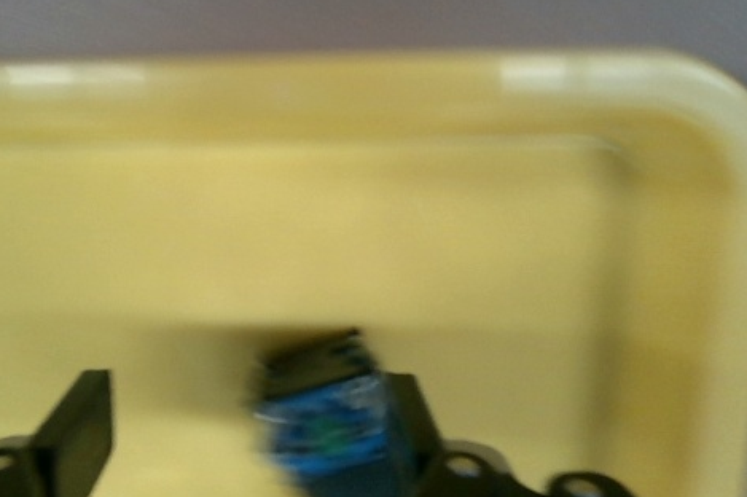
The side of the gripper that the yellow tray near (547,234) is on is the right.
Along the tool axis, the yellow tray sits beyond the tool tip by 2.3 cm.
